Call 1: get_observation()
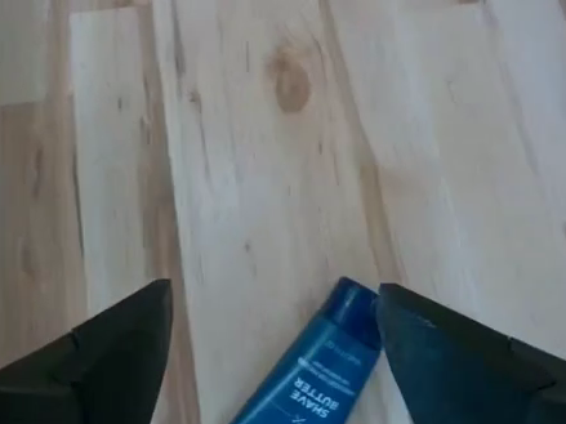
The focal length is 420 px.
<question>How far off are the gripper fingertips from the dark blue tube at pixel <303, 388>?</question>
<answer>2.7 inches</answer>
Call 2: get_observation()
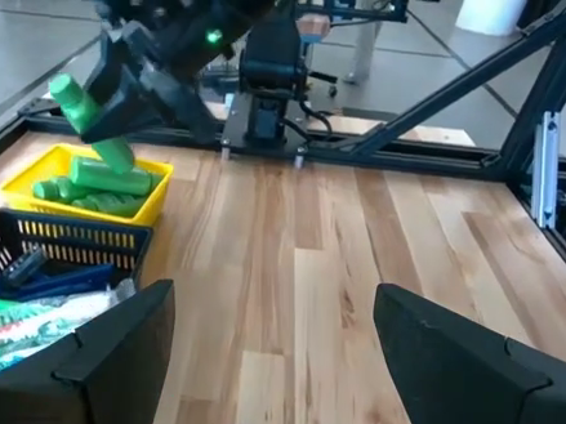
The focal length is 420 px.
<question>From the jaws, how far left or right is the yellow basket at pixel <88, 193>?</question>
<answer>left: 6.6 inches</answer>
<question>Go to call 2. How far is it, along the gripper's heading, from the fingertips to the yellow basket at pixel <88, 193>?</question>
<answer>12.9 inches</answer>
